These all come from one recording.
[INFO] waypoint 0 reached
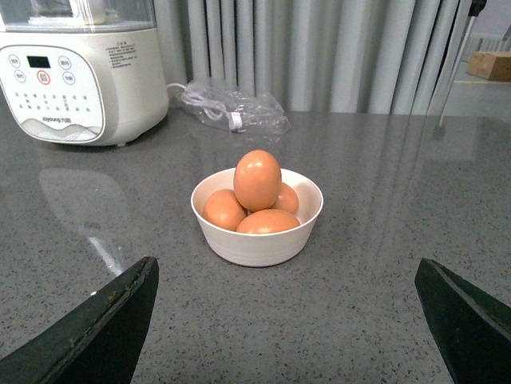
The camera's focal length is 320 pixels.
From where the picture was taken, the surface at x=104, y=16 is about 17.2 inches away.
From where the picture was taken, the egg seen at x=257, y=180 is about 10.5 inches away.
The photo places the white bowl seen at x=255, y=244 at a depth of 9.7 inches.
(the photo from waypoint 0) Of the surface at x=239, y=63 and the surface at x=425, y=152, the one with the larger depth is the surface at x=239, y=63.
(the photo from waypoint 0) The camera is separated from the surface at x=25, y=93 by 17.2 inches.
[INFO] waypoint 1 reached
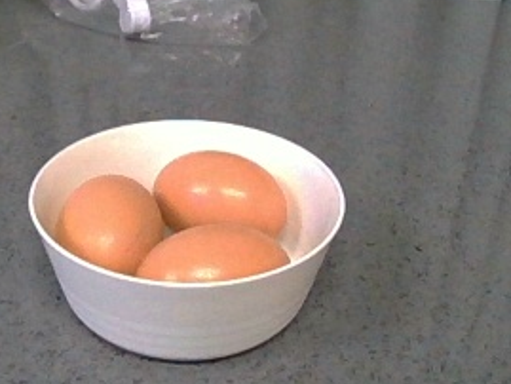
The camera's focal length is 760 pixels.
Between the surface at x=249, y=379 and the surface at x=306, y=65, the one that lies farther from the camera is the surface at x=306, y=65.
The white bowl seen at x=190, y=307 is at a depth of 9.6 inches.
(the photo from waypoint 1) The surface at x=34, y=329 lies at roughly 11.1 inches from the camera.
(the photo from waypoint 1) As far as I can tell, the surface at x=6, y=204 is 14.0 inches from the camera.
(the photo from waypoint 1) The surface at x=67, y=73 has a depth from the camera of 19.8 inches.
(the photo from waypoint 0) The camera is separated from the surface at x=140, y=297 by 3.4 inches.
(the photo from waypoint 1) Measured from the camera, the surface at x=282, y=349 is 11.1 inches away.
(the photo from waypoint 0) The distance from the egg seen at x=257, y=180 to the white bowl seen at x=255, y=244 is 2.1 inches.
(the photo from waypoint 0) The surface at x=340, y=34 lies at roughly 24.8 inches from the camera.
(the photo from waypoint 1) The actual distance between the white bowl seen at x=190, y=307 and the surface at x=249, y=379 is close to 1.7 inches.
